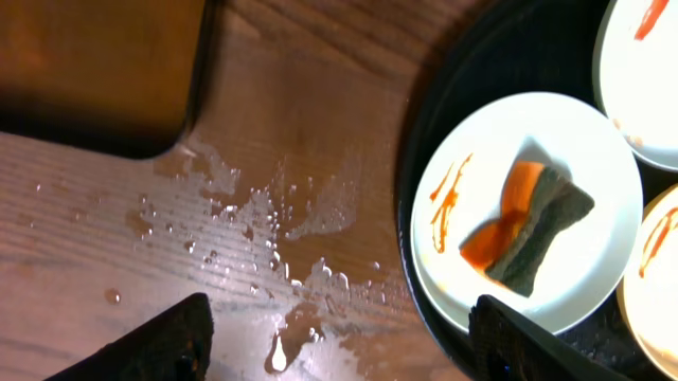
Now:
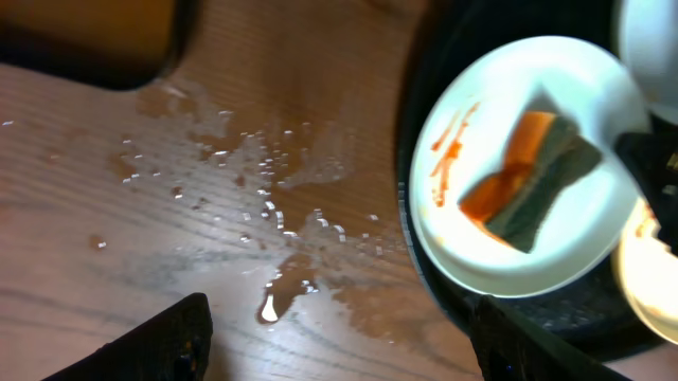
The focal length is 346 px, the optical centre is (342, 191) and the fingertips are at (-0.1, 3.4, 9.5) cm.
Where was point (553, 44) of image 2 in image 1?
[540, 101]
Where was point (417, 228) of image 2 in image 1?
[419, 274]
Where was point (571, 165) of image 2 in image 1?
[563, 210]
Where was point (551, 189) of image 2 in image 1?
[545, 234]
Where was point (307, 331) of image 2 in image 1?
[315, 380]
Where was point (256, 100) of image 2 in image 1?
[264, 158]
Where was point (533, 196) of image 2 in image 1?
[529, 241]
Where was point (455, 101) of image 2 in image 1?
[450, 152]
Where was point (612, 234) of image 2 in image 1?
[614, 275]
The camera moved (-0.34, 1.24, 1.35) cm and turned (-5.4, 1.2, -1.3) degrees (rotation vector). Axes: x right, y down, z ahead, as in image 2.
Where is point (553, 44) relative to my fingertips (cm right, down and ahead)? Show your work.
In image 1: (540, 101)
Lens distortion: small
Without the rotation = (540, 101) rotated by (5.4, -1.2, 1.3) degrees = (538, 71)
Parallax in y = 71 - 44 = 27 px
Pixels from centre = 71 - 191 = -120 px
Depth = (focal length * move down - pixels from centre * move ahead) / parallax = (346 * 1.24 - (-120) * 1.35) / 27 = (429.04 - (-162)) / 27 = 591.04 / 27 = 21.9 cm
Right of the camera ≈ 13.6 cm
Down from the camera ≈ -9.4 cm
From the fingertips = (right, down, depth) - fingertips = (13.6, -9.4, 21.9) - (-0.1, 3.4, 9.5) = (13.7, -12.8, 12.4) cm
If I closed now, would that point be between the fingertips? no
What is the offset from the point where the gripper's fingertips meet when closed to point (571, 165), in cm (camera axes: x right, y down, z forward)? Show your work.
In image 1: (563, 210)
Lens distortion: small
Without the rotation = (563, 210) rotated by (5.4, -1.2, 1.3) degrees = (553, 182)
Parallax in x = 553 - 571 = -18 px
Pixels from centre = 553 - 342 = 211 px
Depth = (focal length * move right - pixels from centre * move ahead) / parallax = (346 * (-0.34) - 211 * 1.35) / (-18) = (-117.64 - 284.85) / (-18) = -402.49 / (-18) = 22.4 cm
Right of the camera ≈ 15.1 cm
Down from the camera ≈ -1.7 cm
From the fingertips = (right, down, depth) - fingertips = (15.1, -1.7, 22.4) - (-0.1, 3.4, 9.5) = (15.2, -5.1, 12.9) cm
If I closed now, would that point be between the fingertips? no
